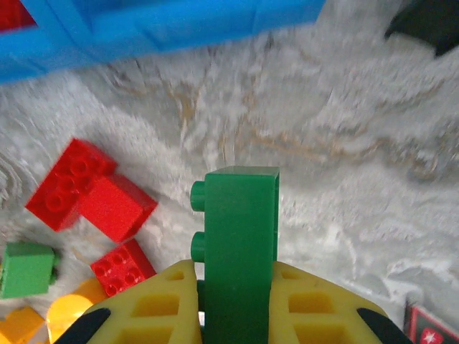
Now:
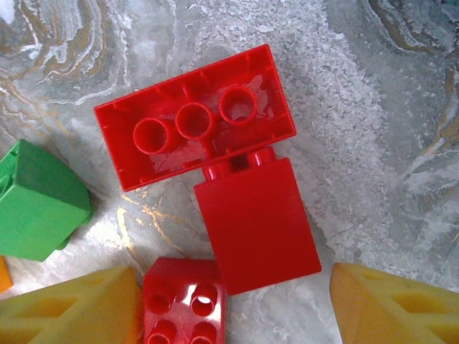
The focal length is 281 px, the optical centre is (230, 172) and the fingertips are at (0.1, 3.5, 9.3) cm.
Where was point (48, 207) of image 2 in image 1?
[29, 261]
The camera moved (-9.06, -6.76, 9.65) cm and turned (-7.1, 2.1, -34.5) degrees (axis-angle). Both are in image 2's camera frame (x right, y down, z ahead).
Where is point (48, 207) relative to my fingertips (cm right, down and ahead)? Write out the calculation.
Match in image 1: (29, 261)
Lens distortion: small
With the camera's turn undone = (29, 261) rotated by (7.1, -2.1, 34.5) degrees = (9, 94)
Disparity in y = 94 - 207 = -113 px
Pixels from centre = 94 - 172 = -78 px
Depth = (focal length * move down - pixels from centre * move ahead) / disparity = (281 * (-6.76) - (-78) * 9.65) / (-113) = (-1899.56 - (-752.7)) / (-113) = -1146.86 / (-113) = 10.1 cm
Right of the camera = (x - centre x) * depth / focal length = (48 - 230) * 10.1 / 281 = -6.5 cm
Down from the camera = (y - centre y) * depth / focal length = (207 - 172) * 10.1 / 281 = 1.3 cm
From the fingertips = (right, down, depth) - fingertips = (-6.5, 1.3, 10.1) - (0.1, 3.5, 9.3) = (-6.6, -2.2, 0.8) cm
Between the fingers? no
